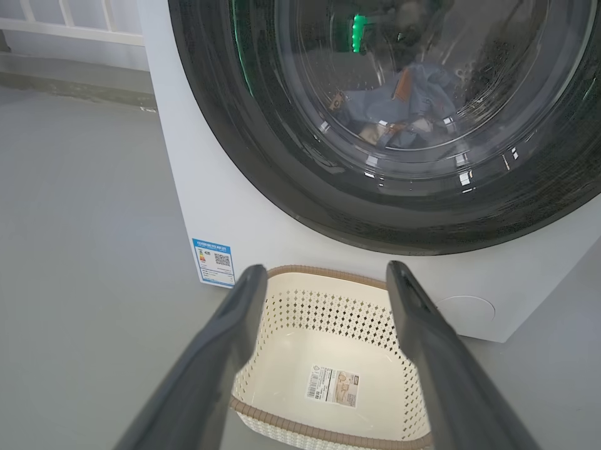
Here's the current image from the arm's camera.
Query: Given the washing machine door at (287, 156) and the raised step at (48, 69), return the one farther from the camera.
Result: The raised step
Query: What distance is the point at (498, 214) from the camera at?
Result: 312 millimeters
Query: Give the depth of the point at (14, 288) relative to the camera.
Result: 589 millimeters
Query: Say which is nearer to the lens: the point at (235, 170) or the point at (128, 45).
Result: The point at (235, 170)
Query: Report the point-to-point distance between the raised step at (48, 69) and the washing machine door at (287, 156).
Result: 1316 millimeters
Query: the depth at the point at (558, 142)?
Result: 263 millimeters
Query: Pick the nearer of the point at (506, 268) and the point at (98, 300).
Result: The point at (506, 268)
